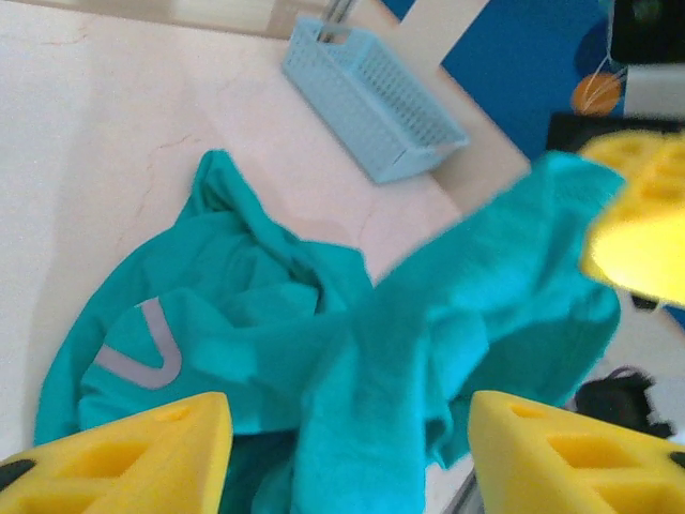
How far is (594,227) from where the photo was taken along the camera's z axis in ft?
0.383

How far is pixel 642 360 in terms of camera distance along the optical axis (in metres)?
0.681

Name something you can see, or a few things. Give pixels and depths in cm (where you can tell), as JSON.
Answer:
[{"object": "crumpled shirt", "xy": [353, 343]}, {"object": "pale print stroke", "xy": [170, 358], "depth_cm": 25.5}]

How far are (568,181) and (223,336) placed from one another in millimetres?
196

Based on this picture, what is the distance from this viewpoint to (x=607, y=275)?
4.71 inches

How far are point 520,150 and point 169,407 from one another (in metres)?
0.732

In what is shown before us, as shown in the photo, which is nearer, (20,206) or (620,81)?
(20,206)

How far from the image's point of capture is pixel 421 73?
2.534 ft

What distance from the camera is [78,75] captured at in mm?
458

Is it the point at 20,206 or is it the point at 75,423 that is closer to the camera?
the point at 75,423

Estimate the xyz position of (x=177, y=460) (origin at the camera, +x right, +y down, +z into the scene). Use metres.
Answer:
(-0.027, 0.033, 0.068)

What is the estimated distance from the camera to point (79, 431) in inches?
10.30

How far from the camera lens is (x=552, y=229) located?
0.120 m

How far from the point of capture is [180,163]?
46.4cm

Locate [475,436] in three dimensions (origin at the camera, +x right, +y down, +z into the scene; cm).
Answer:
(2.9, 3.9, 9.1)

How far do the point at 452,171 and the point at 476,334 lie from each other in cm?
70.5

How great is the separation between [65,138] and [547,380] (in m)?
0.456

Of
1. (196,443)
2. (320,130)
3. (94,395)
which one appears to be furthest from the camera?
(320,130)
